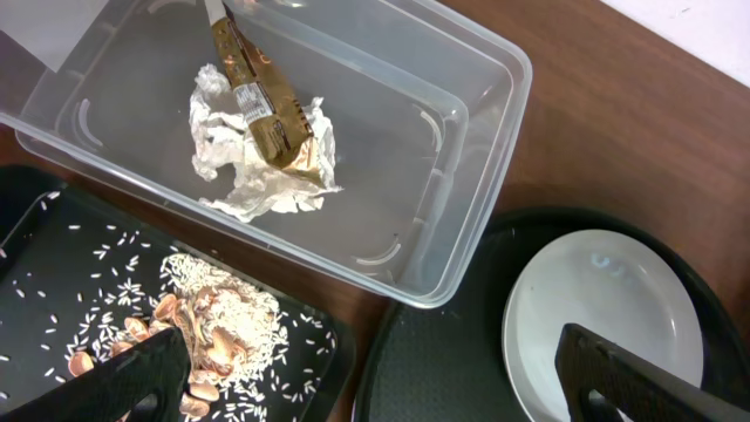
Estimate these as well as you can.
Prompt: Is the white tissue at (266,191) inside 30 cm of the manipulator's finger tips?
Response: yes

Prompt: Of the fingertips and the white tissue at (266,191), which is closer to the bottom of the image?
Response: the fingertips

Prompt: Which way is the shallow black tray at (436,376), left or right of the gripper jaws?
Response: right

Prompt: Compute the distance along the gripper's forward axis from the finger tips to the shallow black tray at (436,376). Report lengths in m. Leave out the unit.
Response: 0.147

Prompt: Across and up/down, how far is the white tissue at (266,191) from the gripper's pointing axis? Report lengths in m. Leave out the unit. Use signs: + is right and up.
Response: -0.075, -0.031

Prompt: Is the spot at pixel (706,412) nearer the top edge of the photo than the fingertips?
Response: no

